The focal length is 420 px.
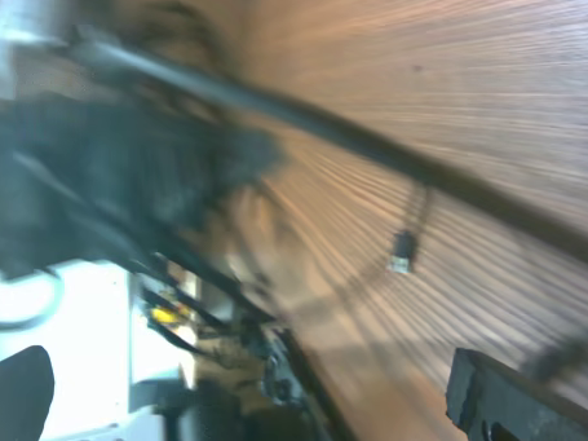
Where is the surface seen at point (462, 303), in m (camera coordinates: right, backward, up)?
(0.103, -0.269, -0.051)

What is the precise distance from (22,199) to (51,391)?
0.277 feet

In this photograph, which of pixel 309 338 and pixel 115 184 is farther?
pixel 309 338

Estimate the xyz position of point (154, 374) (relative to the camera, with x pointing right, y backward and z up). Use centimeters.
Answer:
(-84.6, -247.6, -93.1)

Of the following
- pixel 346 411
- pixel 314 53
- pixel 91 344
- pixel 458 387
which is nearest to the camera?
pixel 458 387

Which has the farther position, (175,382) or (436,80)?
(175,382)

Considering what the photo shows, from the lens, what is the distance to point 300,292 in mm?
513

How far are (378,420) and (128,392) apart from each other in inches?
100.09

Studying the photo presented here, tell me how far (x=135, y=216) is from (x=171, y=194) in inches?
0.65

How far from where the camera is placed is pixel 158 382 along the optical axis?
242.5 cm

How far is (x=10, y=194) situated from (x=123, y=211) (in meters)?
0.040

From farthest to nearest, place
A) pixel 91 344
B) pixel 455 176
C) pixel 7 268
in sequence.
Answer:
pixel 91 344 > pixel 455 176 > pixel 7 268

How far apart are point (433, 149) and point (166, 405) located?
316 mm

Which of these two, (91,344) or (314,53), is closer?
(314,53)

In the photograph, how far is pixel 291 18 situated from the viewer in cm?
54.4

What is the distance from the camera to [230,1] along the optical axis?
0.753 m

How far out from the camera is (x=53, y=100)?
14.9 centimetres

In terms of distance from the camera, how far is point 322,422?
406mm

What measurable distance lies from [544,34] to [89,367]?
272.5 cm

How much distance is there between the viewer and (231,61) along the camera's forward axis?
2.571 feet

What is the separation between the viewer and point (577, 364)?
0.203 metres

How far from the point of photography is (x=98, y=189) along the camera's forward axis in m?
0.155

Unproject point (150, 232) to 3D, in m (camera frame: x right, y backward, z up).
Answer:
(-0.056, -0.161, -0.005)
